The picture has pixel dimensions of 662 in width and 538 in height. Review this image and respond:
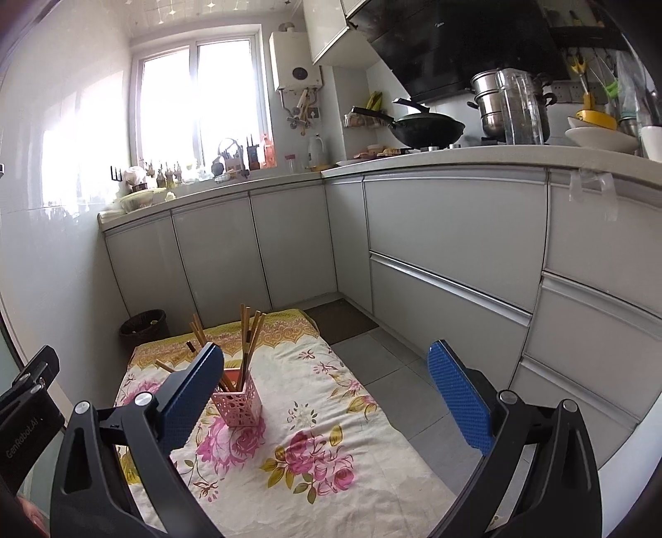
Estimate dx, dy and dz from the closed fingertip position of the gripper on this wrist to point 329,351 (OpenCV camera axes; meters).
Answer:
(0.008, 0.166, 0.517)

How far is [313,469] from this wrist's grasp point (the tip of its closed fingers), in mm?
342

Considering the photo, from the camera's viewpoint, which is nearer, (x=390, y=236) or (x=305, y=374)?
(x=305, y=374)

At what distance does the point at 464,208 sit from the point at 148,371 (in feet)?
3.22

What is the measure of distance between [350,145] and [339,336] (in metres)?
1.21

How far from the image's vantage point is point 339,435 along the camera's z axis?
15.22 inches

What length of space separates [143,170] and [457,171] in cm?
184.3

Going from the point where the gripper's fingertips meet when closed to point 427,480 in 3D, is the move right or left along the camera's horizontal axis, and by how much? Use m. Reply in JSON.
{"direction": "right", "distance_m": 0.149}

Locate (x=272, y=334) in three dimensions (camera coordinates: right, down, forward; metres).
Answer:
(-0.159, 0.179, 0.733)

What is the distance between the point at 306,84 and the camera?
1.45 metres

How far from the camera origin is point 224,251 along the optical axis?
120.0 centimetres

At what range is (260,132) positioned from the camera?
5.444ft

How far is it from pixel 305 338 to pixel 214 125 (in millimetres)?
1713

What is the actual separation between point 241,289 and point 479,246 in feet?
3.66

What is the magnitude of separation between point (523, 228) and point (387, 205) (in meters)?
0.52

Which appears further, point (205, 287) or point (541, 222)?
point (205, 287)

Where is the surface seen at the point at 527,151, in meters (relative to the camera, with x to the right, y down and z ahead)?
(0.399, -0.243, 0.343)

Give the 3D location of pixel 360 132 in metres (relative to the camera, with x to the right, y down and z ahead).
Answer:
(0.232, -0.959, 1.535)

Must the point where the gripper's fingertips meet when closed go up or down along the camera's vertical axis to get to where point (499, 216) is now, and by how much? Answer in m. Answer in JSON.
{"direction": "up", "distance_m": 0.170}

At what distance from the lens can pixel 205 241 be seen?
1.15 metres

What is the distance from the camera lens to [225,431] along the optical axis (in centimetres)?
40.7

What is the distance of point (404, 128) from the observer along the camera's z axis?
0.86m

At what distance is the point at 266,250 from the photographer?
1.29 metres

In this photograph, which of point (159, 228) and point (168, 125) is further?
point (168, 125)

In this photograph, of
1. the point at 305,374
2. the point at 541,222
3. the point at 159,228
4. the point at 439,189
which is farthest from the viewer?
the point at 159,228

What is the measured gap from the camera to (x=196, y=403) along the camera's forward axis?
0.08 metres

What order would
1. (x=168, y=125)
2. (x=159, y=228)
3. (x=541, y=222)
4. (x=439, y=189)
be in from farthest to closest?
(x=168, y=125) > (x=159, y=228) > (x=439, y=189) > (x=541, y=222)
